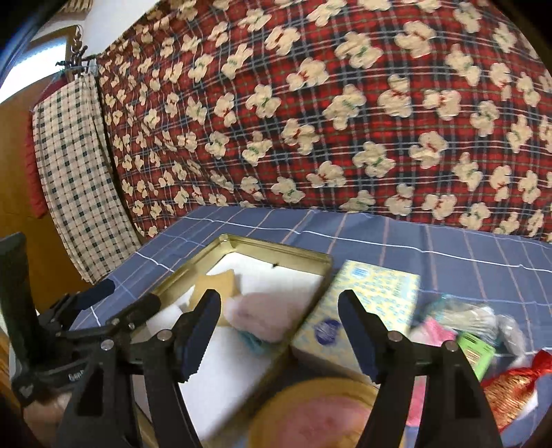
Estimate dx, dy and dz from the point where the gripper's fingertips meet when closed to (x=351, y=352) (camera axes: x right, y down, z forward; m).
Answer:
(0.057, 0.056, 0.016)

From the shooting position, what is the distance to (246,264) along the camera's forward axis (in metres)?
0.34

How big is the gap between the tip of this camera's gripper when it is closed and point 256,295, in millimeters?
81

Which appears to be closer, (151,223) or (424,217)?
(424,217)

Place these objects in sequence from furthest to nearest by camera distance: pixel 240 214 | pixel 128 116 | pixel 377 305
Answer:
pixel 128 116 → pixel 240 214 → pixel 377 305

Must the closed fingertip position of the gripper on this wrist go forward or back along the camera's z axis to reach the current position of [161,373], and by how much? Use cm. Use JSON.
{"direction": "back", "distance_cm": 7.7}

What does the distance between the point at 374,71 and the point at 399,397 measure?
1.294 ft

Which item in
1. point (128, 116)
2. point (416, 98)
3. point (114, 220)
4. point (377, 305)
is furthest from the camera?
point (114, 220)

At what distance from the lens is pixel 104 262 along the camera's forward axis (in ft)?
2.56

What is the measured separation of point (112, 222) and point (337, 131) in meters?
0.98

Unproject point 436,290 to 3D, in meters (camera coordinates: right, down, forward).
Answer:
(0.219, 0.073, 0.227)

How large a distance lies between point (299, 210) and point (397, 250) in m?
0.24

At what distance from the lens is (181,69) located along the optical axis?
1.200ft

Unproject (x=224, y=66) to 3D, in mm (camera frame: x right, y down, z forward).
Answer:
(-114, -361, 329)

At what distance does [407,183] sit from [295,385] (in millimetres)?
378

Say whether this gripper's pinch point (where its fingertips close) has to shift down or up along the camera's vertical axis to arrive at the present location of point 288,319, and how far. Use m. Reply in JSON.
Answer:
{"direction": "down", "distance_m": 0.039}

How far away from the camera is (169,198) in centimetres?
71.0

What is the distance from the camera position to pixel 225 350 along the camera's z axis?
212mm

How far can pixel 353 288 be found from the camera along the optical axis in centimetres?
20.1

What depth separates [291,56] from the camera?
27.5 cm

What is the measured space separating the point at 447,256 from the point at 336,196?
25.2 cm

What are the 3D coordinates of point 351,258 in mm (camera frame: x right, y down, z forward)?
(115, 34, 323)

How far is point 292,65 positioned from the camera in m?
0.29

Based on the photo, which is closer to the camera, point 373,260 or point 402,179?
point 373,260

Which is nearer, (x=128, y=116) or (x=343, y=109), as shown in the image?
(x=343, y=109)

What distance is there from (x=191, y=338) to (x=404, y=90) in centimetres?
40.7

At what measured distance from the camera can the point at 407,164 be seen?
12.53 inches
